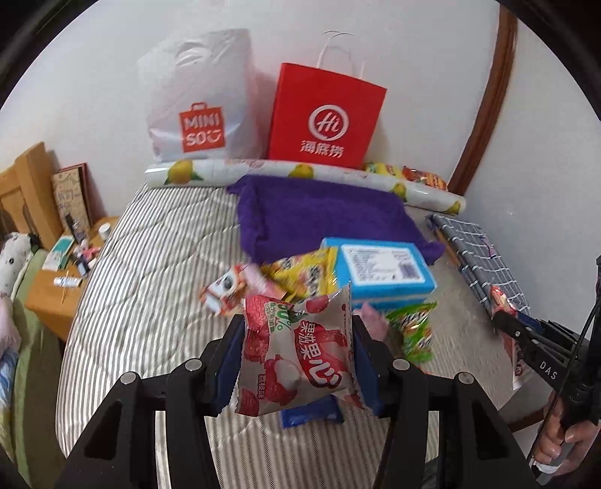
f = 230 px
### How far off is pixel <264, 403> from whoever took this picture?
86 mm.

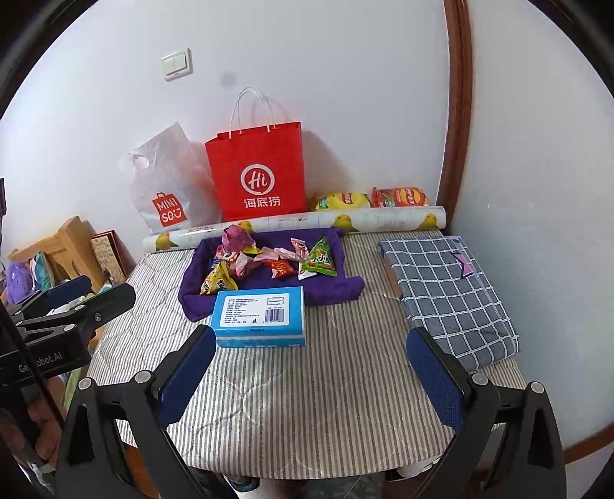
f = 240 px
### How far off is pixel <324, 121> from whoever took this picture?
566 mm.

